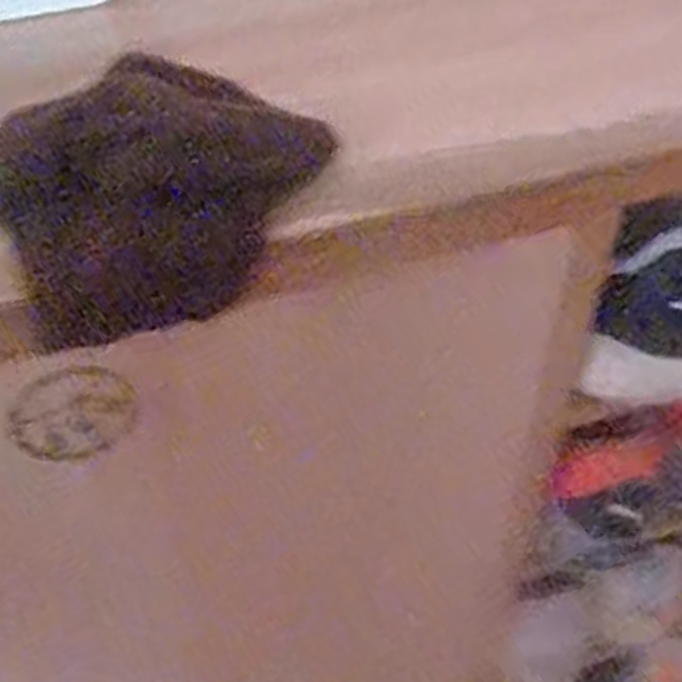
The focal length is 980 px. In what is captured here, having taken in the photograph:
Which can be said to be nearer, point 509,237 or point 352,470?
point 509,237

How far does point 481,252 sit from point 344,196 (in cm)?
8.2

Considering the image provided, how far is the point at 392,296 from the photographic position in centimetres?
47.1

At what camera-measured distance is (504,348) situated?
1.746ft

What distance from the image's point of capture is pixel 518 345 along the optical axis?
21.02 inches

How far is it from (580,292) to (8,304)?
0.290 metres

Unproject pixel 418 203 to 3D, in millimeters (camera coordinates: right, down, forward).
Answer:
(33, -60, 432)

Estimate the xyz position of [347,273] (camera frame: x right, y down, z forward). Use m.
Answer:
(0.002, -0.031, 0.443)

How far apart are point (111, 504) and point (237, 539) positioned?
0.312 feet

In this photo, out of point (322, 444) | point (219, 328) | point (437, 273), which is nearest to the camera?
point (219, 328)

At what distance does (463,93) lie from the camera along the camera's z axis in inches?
26.37

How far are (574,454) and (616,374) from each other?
67 millimetres

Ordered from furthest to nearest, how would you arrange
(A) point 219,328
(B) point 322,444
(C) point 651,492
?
(C) point 651,492 > (B) point 322,444 > (A) point 219,328

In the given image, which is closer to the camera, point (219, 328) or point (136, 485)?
point (219, 328)

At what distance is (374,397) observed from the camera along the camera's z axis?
0.522m

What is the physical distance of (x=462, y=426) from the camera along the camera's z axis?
0.564 meters

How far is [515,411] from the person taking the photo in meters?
0.568

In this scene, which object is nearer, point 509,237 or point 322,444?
point 509,237

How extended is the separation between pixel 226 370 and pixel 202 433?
0.047m

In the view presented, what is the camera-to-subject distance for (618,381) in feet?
1.862

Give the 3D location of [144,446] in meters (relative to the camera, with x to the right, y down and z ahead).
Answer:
(-0.096, 0.051, 0.471)

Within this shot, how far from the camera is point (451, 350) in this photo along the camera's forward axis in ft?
1.700

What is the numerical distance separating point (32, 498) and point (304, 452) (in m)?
0.147
